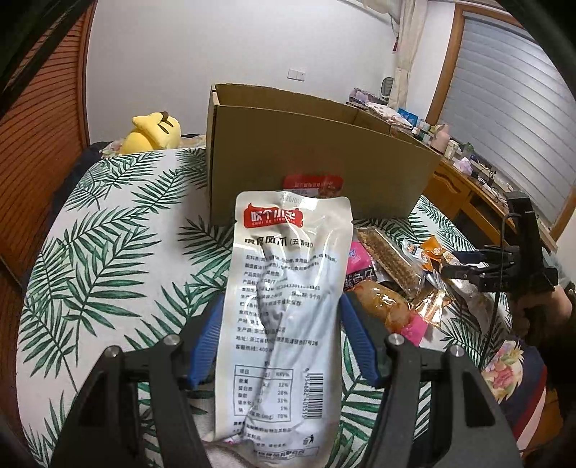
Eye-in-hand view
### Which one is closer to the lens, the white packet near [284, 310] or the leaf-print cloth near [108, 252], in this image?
white packet

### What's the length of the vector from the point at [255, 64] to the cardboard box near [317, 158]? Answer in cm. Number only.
193.2

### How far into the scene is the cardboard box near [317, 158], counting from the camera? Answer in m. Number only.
0.200

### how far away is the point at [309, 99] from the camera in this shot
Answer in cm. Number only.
36.5

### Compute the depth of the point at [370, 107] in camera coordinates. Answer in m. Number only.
1.628

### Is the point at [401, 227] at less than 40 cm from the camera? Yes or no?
yes

